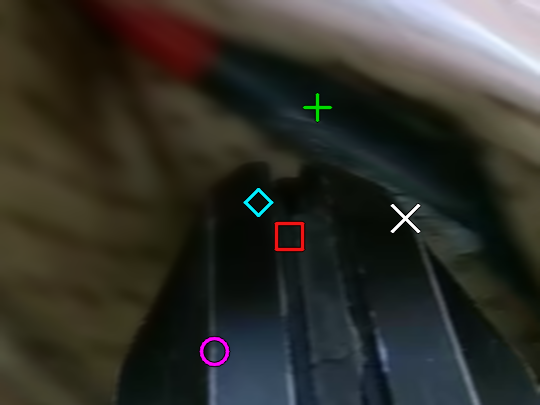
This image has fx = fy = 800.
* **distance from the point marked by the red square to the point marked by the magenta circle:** 16mm
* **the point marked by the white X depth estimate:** 77mm
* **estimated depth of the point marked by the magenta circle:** 64mm
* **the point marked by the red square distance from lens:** 76mm
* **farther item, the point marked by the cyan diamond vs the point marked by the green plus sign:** The point marked by the green plus sign
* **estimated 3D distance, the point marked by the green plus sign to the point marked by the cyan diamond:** 25mm
